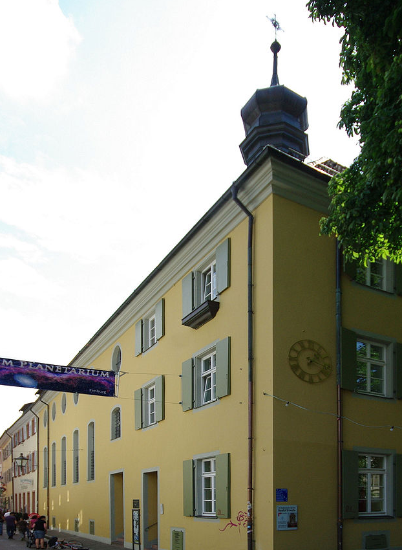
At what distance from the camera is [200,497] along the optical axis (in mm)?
15102

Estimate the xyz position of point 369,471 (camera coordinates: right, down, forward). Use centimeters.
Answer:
(353, 411, 1331)

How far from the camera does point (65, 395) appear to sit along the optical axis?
32858 mm

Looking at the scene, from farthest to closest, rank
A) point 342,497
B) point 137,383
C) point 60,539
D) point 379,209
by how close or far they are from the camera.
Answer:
point 60,539 > point 137,383 > point 342,497 > point 379,209

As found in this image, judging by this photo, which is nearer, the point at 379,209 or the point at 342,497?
the point at 379,209

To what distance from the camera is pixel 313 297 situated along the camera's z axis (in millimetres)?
13238

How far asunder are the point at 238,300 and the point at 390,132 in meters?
5.99

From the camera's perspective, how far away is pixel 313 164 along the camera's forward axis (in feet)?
52.8

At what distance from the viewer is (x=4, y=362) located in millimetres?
15538

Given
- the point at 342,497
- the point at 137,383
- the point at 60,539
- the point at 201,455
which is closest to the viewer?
the point at 342,497

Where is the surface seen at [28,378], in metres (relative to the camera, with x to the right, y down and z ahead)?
(-4.30, 2.58, 15.79)

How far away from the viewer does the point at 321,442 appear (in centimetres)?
1256

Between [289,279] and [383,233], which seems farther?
[289,279]

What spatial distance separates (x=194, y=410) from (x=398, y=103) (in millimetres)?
9503

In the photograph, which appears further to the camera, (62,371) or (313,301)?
(62,371)

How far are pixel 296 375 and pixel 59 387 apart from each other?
6703 millimetres

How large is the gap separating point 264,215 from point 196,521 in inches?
289

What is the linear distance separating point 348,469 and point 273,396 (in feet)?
7.16

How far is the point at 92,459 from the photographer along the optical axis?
26597 millimetres

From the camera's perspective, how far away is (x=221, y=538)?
44.4ft

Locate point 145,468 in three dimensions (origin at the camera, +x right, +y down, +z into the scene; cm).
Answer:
(-166, 580, 1912)

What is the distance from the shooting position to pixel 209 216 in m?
15.2

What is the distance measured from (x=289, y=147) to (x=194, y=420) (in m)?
7.71
